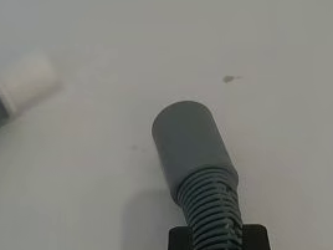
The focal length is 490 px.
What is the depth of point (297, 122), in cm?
21.7
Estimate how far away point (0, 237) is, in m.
0.191
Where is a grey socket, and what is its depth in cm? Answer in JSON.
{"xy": [184, 140], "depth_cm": 18.8}
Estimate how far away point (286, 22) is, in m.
0.255
